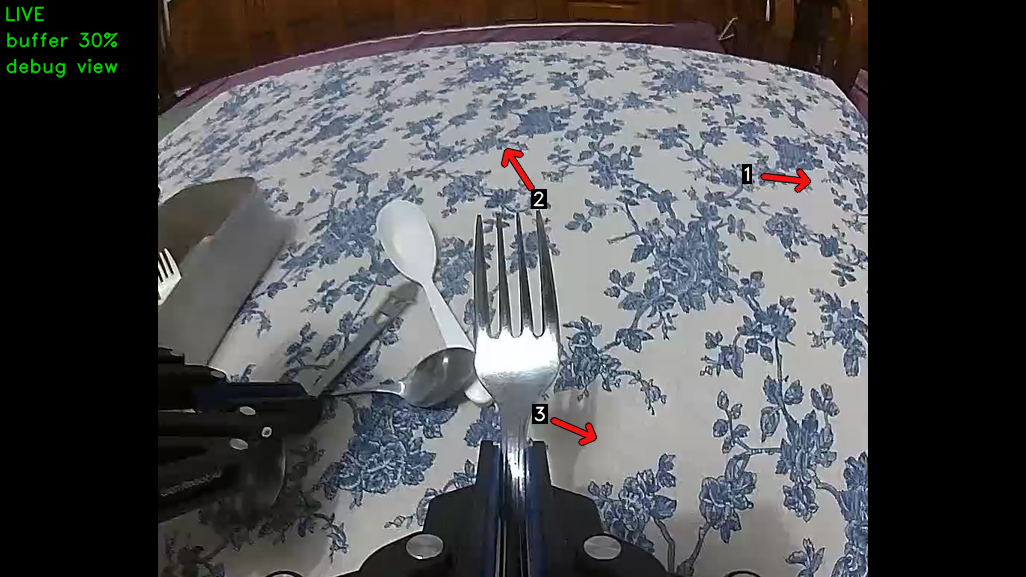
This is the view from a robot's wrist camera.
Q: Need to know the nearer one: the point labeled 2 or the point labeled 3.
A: Measured from the camera, the closer of the point labeled 2 and the point labeled 3 is the point labeled 3.
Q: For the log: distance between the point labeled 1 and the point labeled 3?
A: The 3D distance between the point labeled 1 and the point labeled 3 comes to 28.2 centimetres.
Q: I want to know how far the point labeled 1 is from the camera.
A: The camera is separated from the point labeled 1 by 31.0 centimetres.
